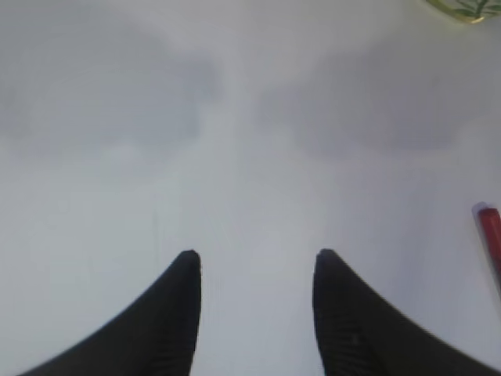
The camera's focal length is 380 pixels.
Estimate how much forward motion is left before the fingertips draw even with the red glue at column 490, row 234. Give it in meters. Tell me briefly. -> 0.126 m or so.
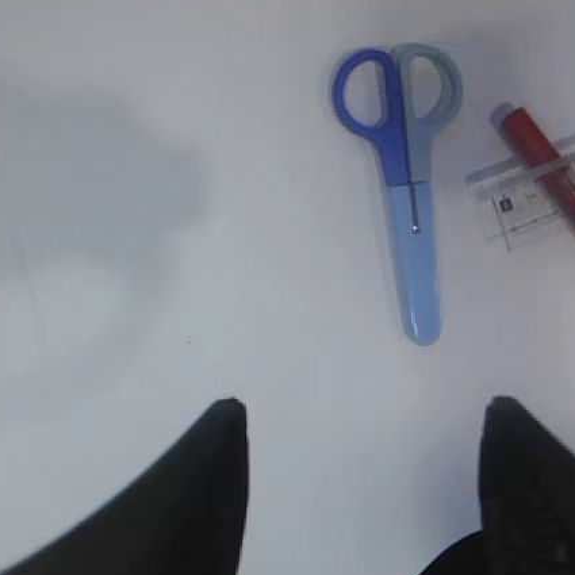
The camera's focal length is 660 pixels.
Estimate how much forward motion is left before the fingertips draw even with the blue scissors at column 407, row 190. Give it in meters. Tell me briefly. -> 0.163 m or so.
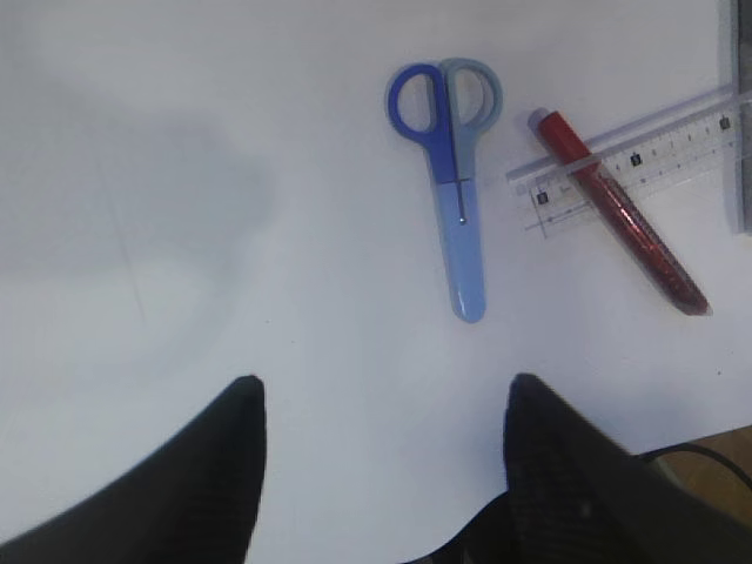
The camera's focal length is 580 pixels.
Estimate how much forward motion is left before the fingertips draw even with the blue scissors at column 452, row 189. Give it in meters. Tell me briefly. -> 0.161 m or so.
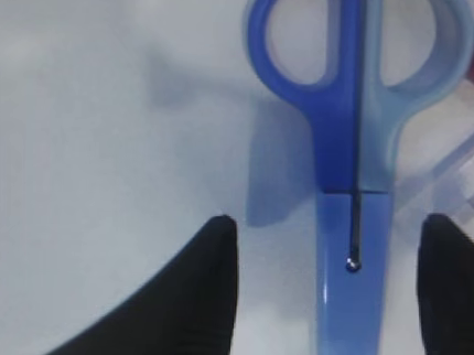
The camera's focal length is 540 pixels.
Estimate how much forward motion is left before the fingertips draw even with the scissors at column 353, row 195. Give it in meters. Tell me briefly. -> 0.011 m or so.
